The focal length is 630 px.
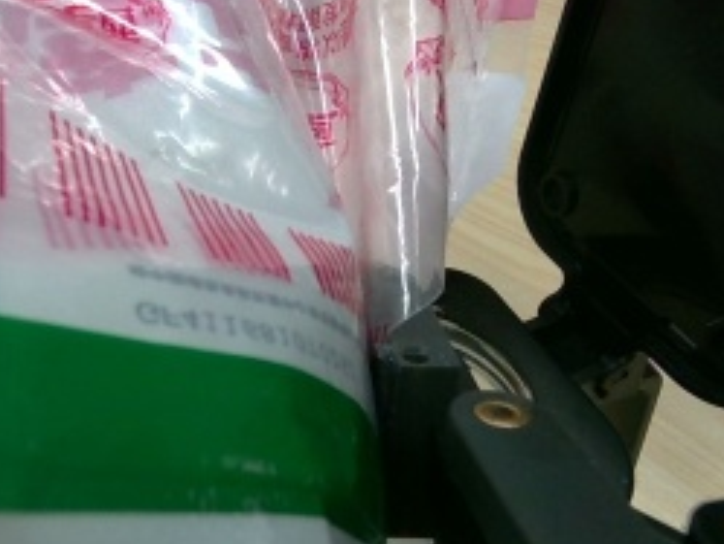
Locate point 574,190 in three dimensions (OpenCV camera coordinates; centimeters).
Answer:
(4.5, -1.7, 14.0)

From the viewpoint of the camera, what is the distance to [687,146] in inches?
4.46

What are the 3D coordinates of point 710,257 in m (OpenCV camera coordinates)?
(0.058, -0.002, 0.112)

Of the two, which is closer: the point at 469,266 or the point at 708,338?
the point at 708,338

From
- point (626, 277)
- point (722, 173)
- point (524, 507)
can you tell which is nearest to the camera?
point (524, 507)

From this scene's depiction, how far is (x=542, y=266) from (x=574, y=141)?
0.146 meters

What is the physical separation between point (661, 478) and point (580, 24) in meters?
0.144

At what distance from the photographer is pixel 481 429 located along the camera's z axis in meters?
0.072

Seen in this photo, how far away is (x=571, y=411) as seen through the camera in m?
0.108

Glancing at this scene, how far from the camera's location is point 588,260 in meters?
0.139

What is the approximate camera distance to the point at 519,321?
0.134m

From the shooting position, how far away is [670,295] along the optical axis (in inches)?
4.77

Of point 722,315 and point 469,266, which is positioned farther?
point 469,266

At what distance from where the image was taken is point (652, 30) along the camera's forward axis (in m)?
0.115

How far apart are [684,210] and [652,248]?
0.41 inches

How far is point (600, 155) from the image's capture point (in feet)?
0.434

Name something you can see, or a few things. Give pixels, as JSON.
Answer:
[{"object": "cup", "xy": [7, 434]}]
